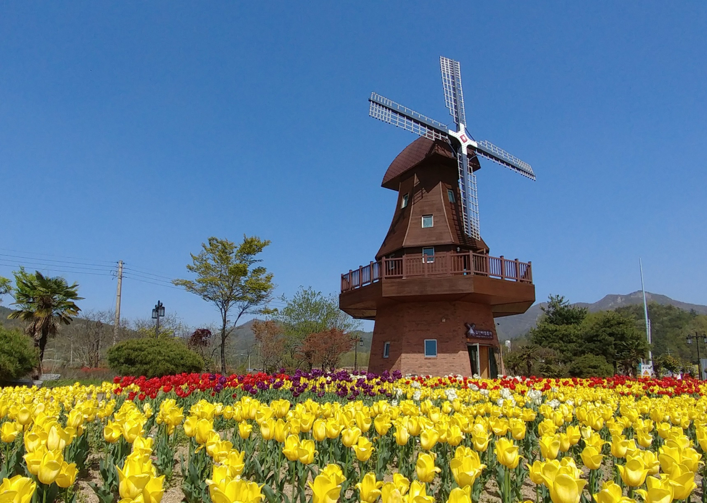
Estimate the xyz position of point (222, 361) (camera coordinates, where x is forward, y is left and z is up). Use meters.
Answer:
(23.84, 6.33, -5.32)

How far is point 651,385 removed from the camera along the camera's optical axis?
10.5 metres

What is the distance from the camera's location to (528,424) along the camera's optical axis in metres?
6.06

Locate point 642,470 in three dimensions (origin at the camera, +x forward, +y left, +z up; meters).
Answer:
(2.55, -1.49, -1.13)

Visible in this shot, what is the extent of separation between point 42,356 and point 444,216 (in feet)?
57.0

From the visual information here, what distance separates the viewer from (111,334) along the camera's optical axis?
37.1m

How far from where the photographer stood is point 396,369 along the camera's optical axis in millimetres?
19094

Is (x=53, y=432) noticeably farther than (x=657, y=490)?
Yes

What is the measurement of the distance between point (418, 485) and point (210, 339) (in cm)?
3960

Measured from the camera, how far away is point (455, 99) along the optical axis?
23.8 meters

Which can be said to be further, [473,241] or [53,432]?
[473,241]

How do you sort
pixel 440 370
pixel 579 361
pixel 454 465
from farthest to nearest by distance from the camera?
1. pixel 579 361
2. pixel 440 370
3. pixel 454 465

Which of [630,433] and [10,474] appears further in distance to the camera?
[630,433]

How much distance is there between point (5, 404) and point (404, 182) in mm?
19415

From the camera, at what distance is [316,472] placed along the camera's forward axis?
394cm

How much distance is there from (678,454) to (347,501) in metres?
1.88

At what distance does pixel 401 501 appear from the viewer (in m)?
2.03

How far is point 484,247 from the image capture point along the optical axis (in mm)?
21016

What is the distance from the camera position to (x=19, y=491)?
190cm

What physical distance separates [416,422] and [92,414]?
2.79 meters

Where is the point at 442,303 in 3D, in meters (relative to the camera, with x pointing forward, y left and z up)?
(18.86, -3.39, -1.99)

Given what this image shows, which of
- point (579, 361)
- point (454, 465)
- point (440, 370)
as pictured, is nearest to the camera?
point (454, 465)

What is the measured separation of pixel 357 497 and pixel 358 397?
5.37 meters
